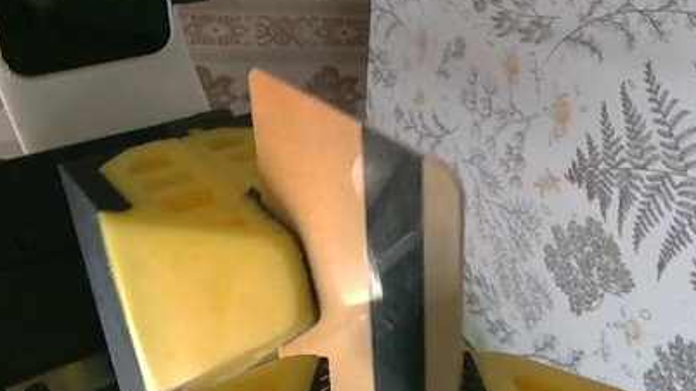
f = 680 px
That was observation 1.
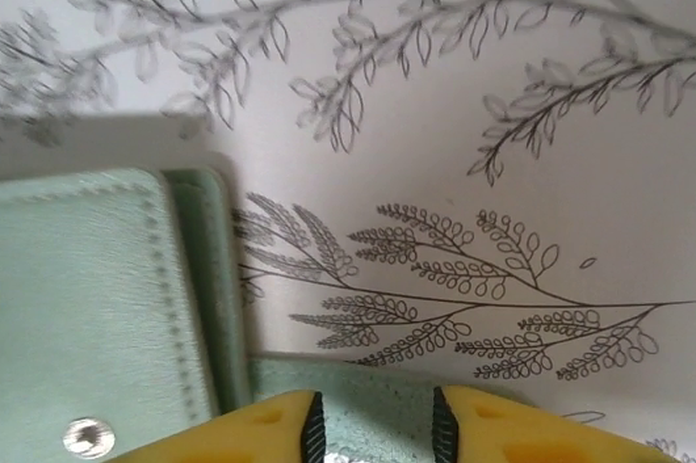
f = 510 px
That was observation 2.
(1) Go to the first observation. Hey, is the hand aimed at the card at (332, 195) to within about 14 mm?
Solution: No
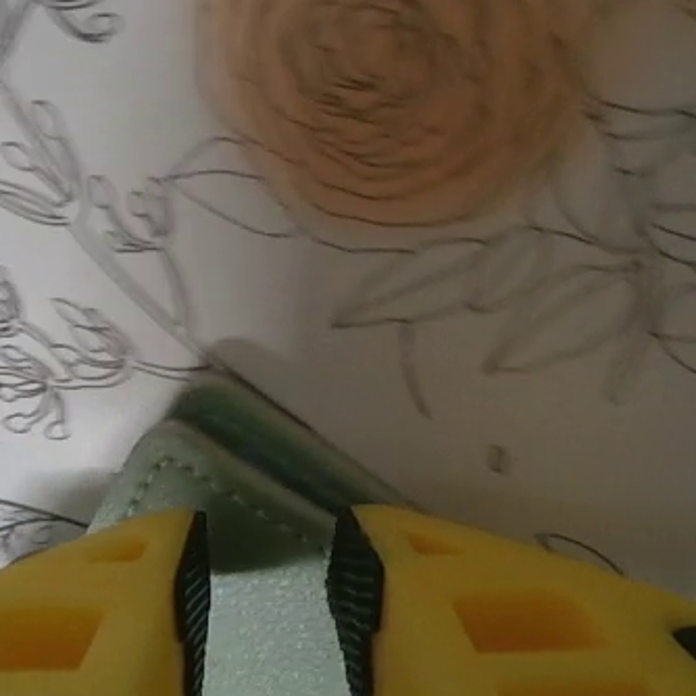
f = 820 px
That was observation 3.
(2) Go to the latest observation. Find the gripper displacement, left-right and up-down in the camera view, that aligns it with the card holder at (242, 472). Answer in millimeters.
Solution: Left 5 mm, up 3 mm
